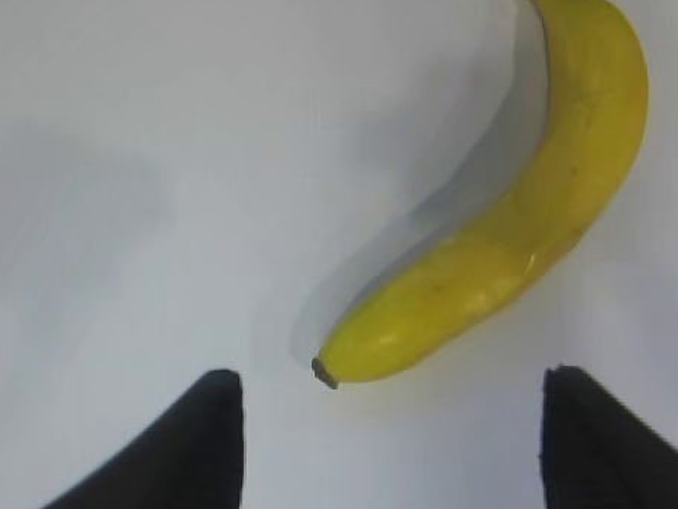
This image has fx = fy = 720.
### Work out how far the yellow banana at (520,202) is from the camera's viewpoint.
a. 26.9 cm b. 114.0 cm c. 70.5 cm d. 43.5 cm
a.

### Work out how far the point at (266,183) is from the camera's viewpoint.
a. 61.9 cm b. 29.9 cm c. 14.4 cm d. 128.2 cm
b.

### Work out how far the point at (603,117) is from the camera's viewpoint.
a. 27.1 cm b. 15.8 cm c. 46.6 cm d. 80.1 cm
a.

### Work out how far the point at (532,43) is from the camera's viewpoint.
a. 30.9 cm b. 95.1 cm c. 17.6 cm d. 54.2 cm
a.

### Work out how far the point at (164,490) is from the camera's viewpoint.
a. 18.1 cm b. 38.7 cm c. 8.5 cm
c.

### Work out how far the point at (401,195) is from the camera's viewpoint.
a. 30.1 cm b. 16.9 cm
a.

